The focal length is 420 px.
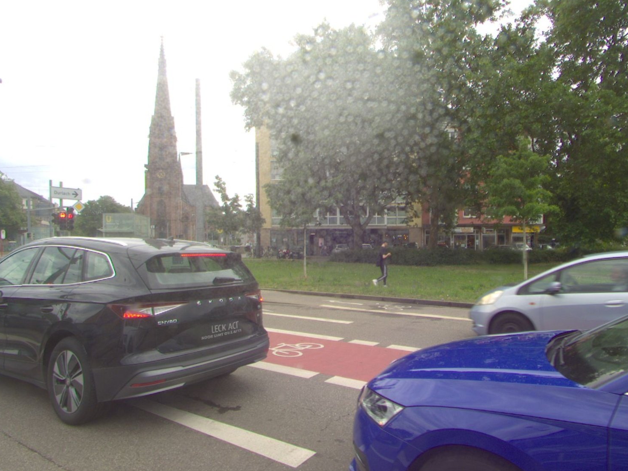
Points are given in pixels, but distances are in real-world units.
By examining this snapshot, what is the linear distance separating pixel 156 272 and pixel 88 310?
0.62 meters

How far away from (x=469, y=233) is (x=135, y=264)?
5605 centimetres

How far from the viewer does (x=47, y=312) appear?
4.06m

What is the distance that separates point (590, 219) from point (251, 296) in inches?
1009

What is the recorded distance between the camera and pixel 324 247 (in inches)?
1966

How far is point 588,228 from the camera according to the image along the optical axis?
25446 millimetres

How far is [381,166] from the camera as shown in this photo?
27607 millimetres

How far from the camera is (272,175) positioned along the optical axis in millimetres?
51925

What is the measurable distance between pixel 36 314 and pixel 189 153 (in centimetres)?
2046

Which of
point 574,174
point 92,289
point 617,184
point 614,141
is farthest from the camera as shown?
point 617,184

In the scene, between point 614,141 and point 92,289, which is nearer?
point 92,289

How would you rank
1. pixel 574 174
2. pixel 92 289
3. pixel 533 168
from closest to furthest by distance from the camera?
pixel 92 289 < pixel 533 168 < pixel 574 174

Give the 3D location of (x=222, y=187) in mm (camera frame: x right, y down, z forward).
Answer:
(-6180, -3097, 28929)

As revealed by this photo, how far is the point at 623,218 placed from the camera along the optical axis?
70.4 ft

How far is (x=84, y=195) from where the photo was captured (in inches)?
912

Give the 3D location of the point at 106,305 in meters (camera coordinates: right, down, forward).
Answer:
(-1.70, 0.55, 3.56)

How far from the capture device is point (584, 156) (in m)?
23.6

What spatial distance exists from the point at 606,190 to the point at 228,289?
1214 inches

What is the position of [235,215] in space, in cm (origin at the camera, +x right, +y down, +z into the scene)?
(-521, -128, 2852)

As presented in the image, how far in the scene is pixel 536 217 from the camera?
14101 millimetres

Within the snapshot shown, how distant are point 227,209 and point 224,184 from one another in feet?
5.80

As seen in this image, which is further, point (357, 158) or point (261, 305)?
point (357, 158)
